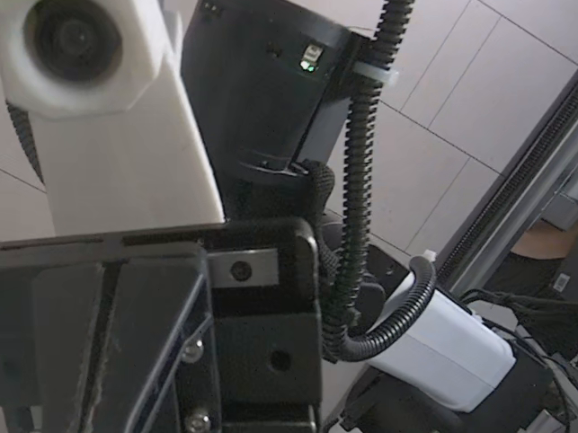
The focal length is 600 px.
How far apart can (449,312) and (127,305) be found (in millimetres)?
302

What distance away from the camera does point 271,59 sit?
23.8 centimetres

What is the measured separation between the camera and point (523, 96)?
2.463 ft

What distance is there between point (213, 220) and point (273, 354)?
41 millimetres

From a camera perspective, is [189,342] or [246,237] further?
[246,237]

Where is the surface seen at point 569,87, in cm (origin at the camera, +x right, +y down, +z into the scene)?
(27.7, -12.3, 76.1)

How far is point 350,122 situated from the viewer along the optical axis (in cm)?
21.7

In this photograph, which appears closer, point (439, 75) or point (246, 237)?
point (246, 237)

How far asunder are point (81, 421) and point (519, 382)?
15.41 inches

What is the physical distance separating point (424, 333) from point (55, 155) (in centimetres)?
29.0

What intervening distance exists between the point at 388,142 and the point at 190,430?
586mm

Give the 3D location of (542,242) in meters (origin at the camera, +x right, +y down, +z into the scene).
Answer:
(0.273, 0.033, 0.808)

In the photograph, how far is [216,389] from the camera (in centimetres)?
16.4

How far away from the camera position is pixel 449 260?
77.7 centimetres

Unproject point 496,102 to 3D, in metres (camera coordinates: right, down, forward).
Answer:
(0.205, -0.109, 0.744)

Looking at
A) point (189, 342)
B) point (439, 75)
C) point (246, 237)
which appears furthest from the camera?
point (439, 75)

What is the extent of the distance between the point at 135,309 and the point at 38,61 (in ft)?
0.214

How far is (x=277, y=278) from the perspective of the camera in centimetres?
17.9

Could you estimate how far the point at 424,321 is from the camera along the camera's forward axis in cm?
39.6

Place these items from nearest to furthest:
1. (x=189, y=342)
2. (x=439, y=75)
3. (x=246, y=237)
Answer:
(x=189, y=342), (x=246, y=237), (x=439, y=75)

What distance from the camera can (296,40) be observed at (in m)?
0.237

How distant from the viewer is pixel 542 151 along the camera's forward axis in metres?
0.759
